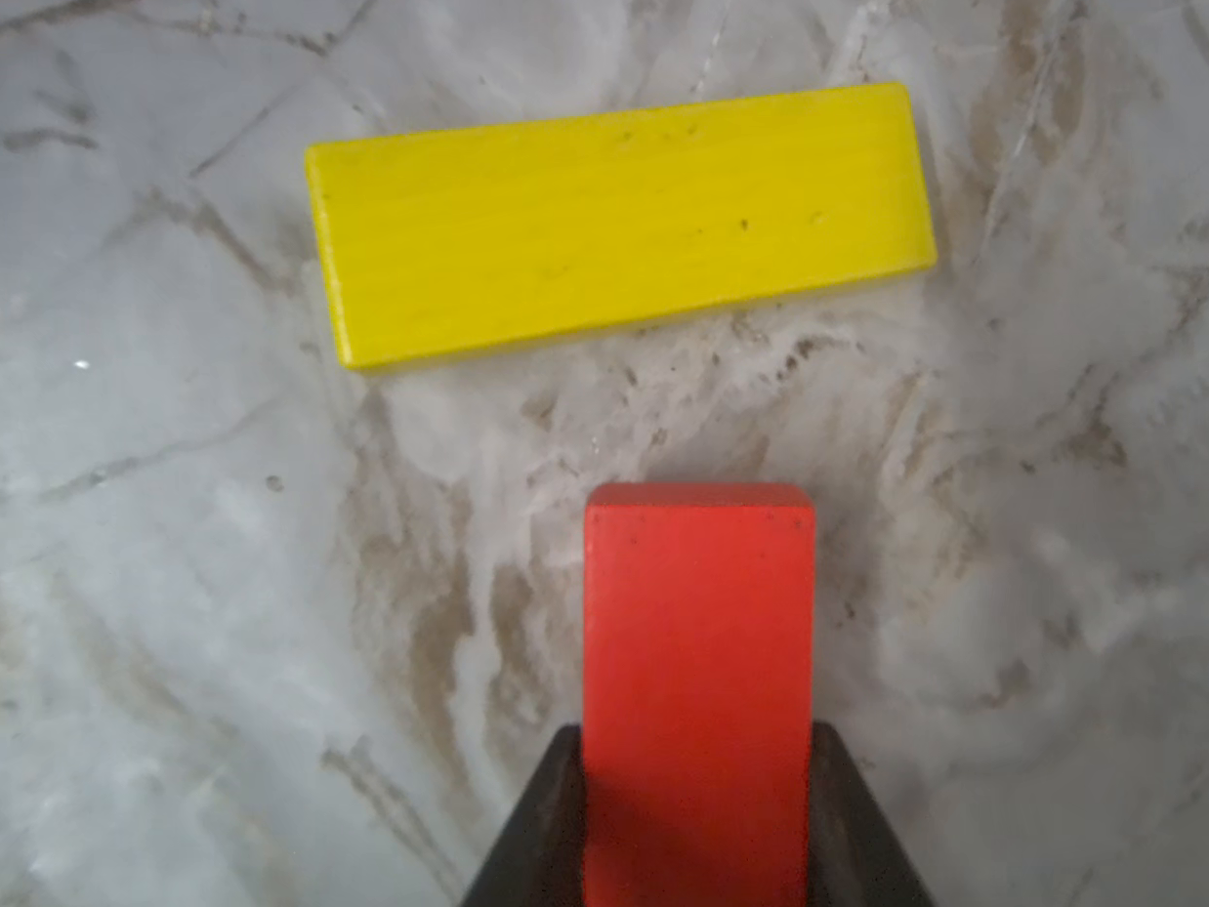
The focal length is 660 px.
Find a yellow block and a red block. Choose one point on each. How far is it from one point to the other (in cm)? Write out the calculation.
Yellow block: pixel (505, 232), depth ≈ 9.1 cm
Red block: pixel (700, 554), depth ≈ 8.3 cm
Gap across the image ≈ 4.8 cm
Depth gap = 9.1 - 8.3 = 0.8 cm
Straight-line distance = sqrt(gap across the image^2 + depth gap^2) = sqrt(4.8^2 + 0.8^2) = 4.9 cm
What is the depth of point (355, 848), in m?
0.095
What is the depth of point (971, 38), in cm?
12.4
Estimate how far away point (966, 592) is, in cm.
11.7
